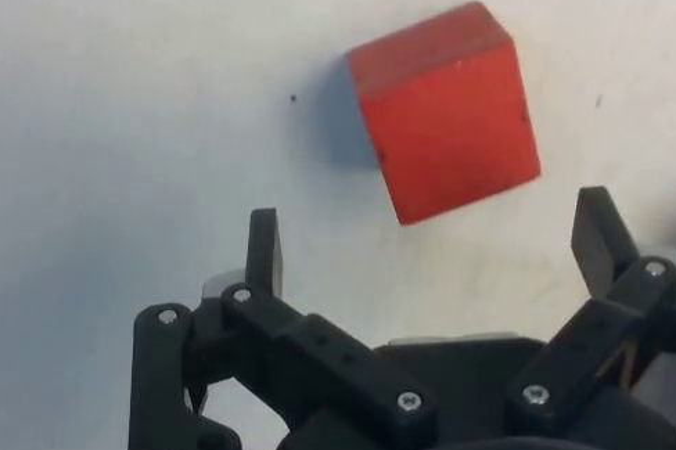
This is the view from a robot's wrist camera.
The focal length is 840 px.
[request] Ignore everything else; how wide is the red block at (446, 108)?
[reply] Around 0.050 m
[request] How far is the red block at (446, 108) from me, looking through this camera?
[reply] Around 0.268 m
